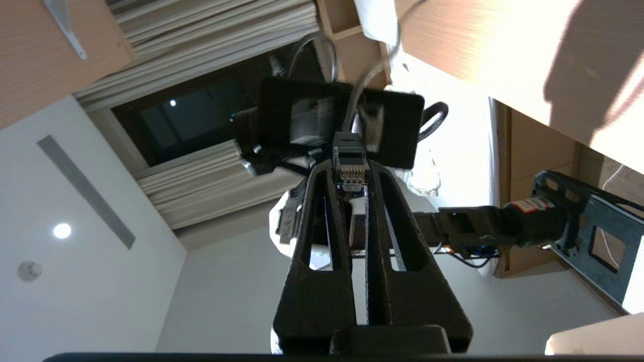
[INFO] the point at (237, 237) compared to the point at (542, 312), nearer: The point at (542, 312).
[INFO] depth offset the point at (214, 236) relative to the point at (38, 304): 4.7 ft.
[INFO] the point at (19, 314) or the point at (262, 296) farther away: The point at (262, 296).
